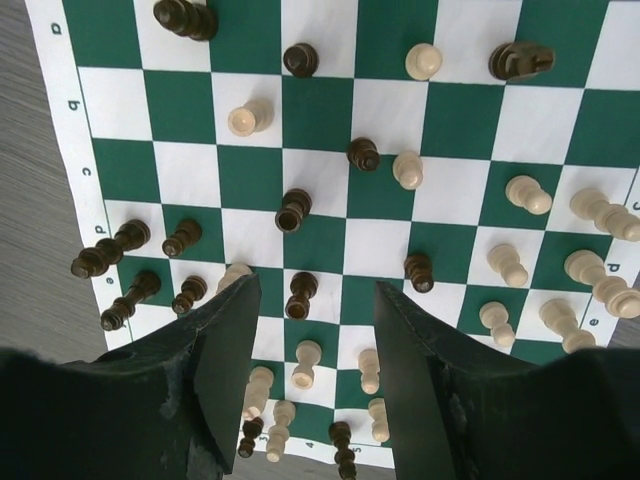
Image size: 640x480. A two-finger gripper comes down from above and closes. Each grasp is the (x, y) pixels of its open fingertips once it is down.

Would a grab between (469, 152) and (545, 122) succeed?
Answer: No

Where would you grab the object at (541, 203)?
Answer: [[497, 216], [551, 162]]

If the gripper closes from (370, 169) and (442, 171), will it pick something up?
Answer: No

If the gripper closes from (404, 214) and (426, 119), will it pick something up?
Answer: Yes

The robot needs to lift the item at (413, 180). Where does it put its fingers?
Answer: [[390, 207], [427, 125]]

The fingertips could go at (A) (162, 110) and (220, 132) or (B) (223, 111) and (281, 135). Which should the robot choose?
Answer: B

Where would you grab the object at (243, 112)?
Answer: [[238, 81], [269, 148]]

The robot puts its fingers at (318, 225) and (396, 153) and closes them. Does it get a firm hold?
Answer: No

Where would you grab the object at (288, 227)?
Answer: [[266, 189], [327, 221]]

